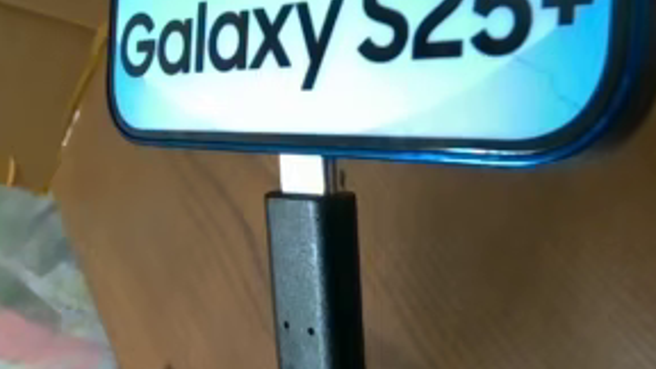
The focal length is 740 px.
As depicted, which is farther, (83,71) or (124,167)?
(83,71)

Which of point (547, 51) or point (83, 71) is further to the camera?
point (83, 71)

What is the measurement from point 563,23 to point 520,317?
1.037ft

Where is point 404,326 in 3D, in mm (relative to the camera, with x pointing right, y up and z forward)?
(43, -80, 415)

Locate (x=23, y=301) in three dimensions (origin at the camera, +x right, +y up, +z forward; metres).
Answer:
(-0.401, -0.155, 0.959)

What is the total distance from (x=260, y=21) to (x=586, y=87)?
0.129 feet

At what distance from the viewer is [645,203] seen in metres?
0.32

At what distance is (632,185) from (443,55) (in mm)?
286

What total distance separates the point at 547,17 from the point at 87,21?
2.563ft

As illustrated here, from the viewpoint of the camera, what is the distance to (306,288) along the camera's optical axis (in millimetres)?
89

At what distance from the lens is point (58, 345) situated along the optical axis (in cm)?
103.0

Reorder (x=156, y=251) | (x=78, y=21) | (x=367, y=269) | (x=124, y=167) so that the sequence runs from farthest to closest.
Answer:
(x=78, y=21) → (x=124, y=167) → (x=156, y=251) → (x=367, y=269)

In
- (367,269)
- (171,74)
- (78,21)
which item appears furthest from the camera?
(78,21)

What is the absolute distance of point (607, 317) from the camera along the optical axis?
1.073 ft

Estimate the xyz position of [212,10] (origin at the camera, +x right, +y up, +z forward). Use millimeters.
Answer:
(-14, 21, 91)

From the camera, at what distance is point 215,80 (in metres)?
0.09

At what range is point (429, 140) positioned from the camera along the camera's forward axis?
0.07 metres

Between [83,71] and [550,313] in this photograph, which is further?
[83,71]

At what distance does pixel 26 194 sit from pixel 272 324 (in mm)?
492

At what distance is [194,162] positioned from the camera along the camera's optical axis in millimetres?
613

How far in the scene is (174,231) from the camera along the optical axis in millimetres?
622

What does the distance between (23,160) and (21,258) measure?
5.99 inches

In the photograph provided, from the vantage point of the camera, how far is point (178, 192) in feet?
2.05
